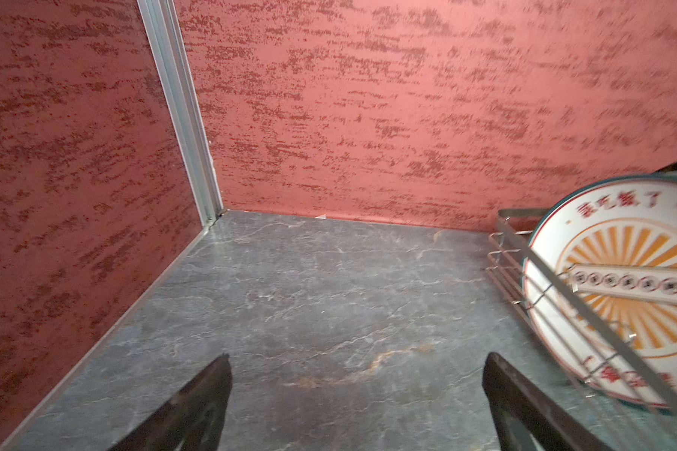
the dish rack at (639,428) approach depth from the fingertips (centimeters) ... 7
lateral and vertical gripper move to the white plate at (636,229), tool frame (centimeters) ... right by 28; down by 3
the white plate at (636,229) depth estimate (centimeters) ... 25
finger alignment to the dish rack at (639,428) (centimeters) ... right by 28; down by 19
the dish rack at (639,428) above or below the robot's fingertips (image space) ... below
